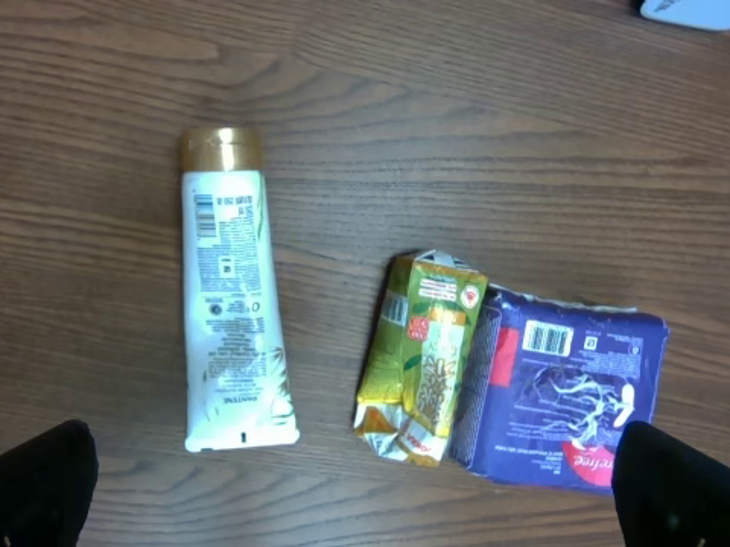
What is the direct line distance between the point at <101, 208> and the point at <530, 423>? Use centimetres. 31.0 cm
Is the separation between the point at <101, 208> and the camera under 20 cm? No
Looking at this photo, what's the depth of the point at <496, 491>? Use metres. 0.385 m or so.
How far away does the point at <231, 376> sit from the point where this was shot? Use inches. Close to 12.4 in.
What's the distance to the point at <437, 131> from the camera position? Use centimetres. It's 35.1 cm away.
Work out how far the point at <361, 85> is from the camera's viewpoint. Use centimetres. Around 33.8 cm.
